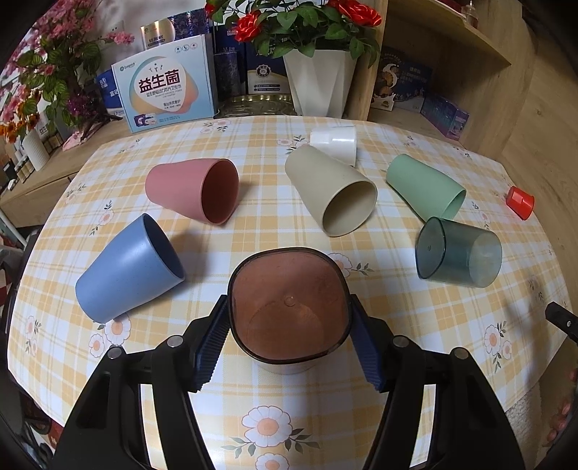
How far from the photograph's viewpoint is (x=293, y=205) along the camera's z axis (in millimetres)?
268

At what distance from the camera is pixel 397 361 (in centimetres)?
6.3

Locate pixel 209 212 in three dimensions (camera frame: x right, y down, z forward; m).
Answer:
(-0.086, -0.030, 0.233)

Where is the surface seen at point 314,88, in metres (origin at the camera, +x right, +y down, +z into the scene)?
(0.056, -0.322, 0.393)

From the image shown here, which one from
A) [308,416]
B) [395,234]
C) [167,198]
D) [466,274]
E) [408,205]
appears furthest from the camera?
[408,205]

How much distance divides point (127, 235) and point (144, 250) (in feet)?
0.08

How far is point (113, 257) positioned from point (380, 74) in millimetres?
743

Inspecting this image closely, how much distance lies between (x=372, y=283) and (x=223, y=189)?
0.622 feet

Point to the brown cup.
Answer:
(289, 307)

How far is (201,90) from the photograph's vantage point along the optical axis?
43.0 cm

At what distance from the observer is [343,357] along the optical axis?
16.6cm

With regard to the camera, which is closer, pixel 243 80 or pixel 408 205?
pixel 408 205

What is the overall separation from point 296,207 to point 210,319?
19.6 centimetres

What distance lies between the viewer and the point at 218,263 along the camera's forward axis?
0.22 metres

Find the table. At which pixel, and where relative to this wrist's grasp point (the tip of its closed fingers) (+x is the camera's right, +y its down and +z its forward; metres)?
(402, 316), offset (0.112, 0.040, 0.056)

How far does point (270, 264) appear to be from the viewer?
0.12 m

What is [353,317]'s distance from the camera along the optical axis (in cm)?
9.8

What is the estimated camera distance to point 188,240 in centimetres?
23.1

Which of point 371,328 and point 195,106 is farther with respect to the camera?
point 195,106
